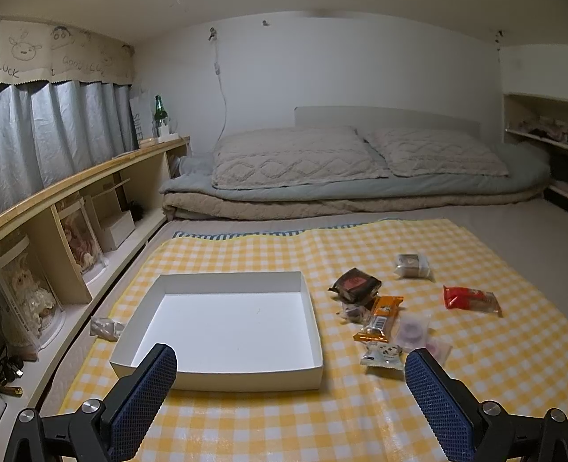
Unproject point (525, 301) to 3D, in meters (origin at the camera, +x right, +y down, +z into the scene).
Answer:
(0.545, 0.133, 0.428)

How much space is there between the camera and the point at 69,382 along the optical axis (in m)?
0.321

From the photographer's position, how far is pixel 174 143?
1142mm

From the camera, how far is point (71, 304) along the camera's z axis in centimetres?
50.6

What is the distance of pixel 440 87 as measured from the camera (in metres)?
1.246

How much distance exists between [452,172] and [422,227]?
0.457 meters

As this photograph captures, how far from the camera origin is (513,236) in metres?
0.726

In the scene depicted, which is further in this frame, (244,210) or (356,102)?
(356,102)

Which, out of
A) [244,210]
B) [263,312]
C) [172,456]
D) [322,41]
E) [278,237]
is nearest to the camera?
[172,456]

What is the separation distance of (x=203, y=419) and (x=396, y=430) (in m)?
0.249

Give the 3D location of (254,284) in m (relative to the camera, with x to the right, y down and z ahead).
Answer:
(-0.062, 0.113, 0.571)

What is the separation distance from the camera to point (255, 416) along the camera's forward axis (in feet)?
0.962

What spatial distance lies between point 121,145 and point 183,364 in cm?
116.2

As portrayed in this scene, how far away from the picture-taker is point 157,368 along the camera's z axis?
84mm

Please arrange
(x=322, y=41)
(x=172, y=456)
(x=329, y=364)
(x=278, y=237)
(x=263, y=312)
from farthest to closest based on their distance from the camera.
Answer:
1. (x=322, y=41)
2. (x=278, y=237)
3. (x=263, y=312)
4. (x=329, y=364)
5. (x=172, y=456)

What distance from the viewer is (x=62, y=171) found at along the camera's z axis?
74.5 cm

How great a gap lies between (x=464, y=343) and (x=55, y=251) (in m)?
0.842

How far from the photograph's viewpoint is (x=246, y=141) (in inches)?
47.53

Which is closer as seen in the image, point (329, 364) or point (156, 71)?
point (329, 364)

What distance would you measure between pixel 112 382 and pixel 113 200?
73.1 centimetres

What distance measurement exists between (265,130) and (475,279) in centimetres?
109.5

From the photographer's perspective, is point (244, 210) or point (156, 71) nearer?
point (244, 210)

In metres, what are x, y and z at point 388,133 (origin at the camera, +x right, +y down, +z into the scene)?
(0.501, -0.487, 1.222)
